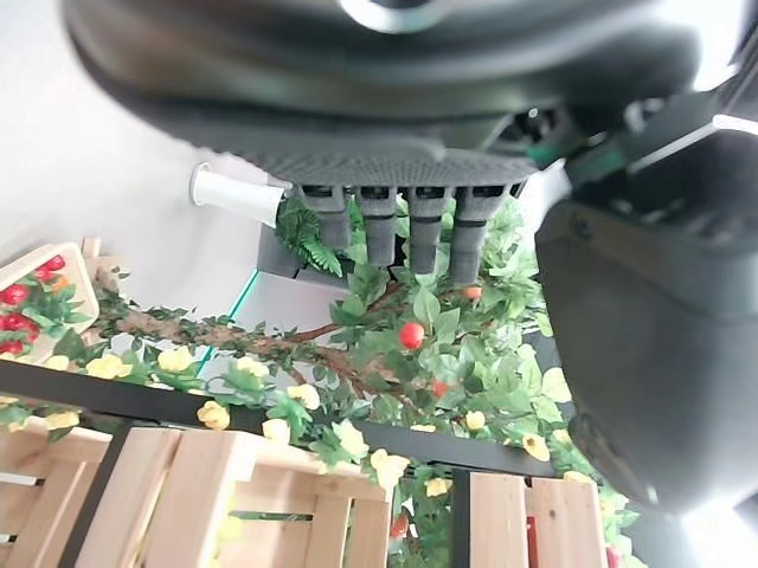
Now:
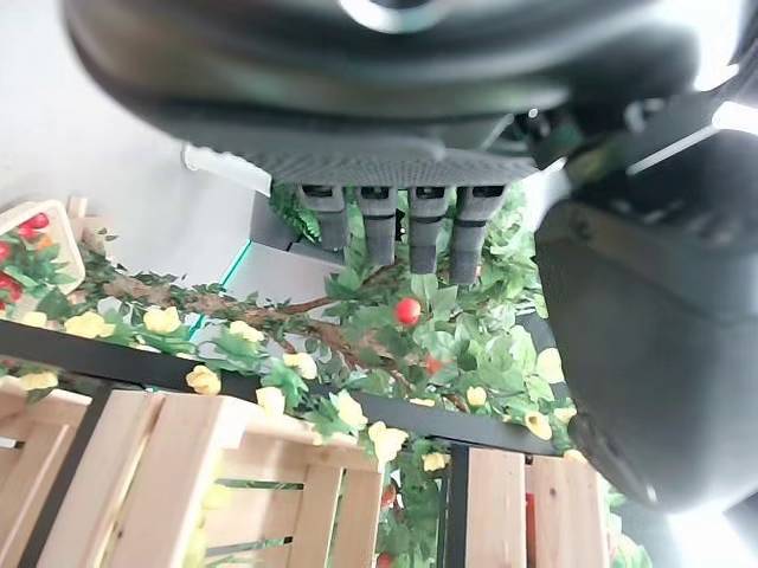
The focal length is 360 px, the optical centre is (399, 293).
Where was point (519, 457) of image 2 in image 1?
[518, 480]
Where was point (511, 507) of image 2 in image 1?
[512, 530]
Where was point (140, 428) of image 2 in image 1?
[159, 463]
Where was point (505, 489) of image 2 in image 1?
[506, 512]
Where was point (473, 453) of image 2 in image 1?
[473, 478]
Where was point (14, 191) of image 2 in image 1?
[33, 236]
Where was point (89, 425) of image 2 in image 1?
[110, 461]
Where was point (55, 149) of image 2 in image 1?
[71, 195]
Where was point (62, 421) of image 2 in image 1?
[80, 458]
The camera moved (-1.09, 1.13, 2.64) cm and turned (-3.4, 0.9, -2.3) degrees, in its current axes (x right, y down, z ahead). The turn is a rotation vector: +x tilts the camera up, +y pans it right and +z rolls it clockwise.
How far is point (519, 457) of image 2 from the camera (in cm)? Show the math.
In image 1: (518, 480)
Lens distortion: small
With the camera's turn undone = (518, 480) rotated by (3.4, -0.9, 2.3) degrees = (502, 457)
Shift in x = 502 − 519 = -17 px
Pixels from centre = 502 − 399 = 103 px
Depth = (focal length × move right − pixels from centre × move ahead) ÷ shift = (360 × (-1.09) − 103 × 2.64) ÷ (-17) = (-392.4 − 271.92) ÷ (-17) = -664.32 ÷ (-17) = 39.1 cm
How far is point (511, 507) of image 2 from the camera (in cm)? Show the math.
In image 1: (512, 530)
Lens distortion: small
With the camera's turn undone = (512, 530) rotated by (3.4, -0.9, 2.3) degrees = (493, 504)
Shift in x = 493 − 511 = -18 px
Pixels from centre = 493 − 399 = 94 px
Depth = (focal length × move right − pixels from centre × move ahead) ÷ shift = (360 × (-1.09) − 94 × 2.64) ÷ (-18) = (-392.4 − 248.16) ÷ (-18) = -640.56 ÷ (-18) = 35.6 cm
